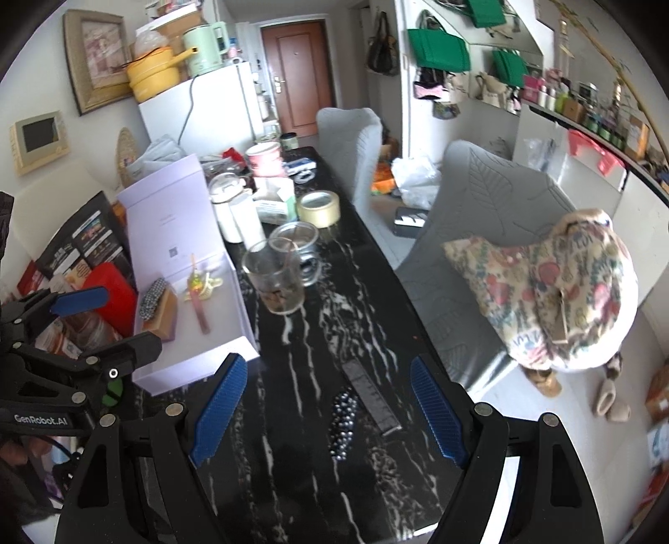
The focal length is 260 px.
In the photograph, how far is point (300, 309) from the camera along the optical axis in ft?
1.468

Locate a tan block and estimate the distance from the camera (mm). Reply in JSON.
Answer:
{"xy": [164, 320], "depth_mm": 406}

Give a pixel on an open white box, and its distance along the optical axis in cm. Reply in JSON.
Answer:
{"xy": [209, 339], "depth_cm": 42.0}

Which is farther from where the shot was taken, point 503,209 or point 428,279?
point 428,279

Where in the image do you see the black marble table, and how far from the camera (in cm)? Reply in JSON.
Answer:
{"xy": [301, 440], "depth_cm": 30.1}

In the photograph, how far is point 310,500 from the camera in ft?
0.793

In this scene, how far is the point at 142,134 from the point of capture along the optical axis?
843 mm

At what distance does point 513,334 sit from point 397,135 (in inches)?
85.39

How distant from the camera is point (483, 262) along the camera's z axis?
1.203 ft

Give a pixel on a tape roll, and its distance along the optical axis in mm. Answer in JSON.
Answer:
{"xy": [320, 208], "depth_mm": 565}

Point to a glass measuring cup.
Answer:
(276,280)

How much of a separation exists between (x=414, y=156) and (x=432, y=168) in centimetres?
17.8

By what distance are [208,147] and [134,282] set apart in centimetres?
74.3

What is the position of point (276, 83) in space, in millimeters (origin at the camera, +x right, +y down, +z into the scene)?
(-759, -2928, 2841)

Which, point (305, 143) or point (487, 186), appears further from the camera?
point (305, 143)

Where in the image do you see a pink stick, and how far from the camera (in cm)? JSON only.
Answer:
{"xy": [200, 308], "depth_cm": 44.8}

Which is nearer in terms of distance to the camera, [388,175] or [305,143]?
[388,175]

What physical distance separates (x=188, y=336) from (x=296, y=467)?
11.96 inches

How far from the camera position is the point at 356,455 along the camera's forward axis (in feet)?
0.916

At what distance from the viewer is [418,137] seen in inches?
68.80

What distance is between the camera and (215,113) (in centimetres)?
82.7

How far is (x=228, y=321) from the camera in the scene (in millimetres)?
442

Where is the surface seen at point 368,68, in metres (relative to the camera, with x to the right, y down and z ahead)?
(0.346, -1.876, 1.625)
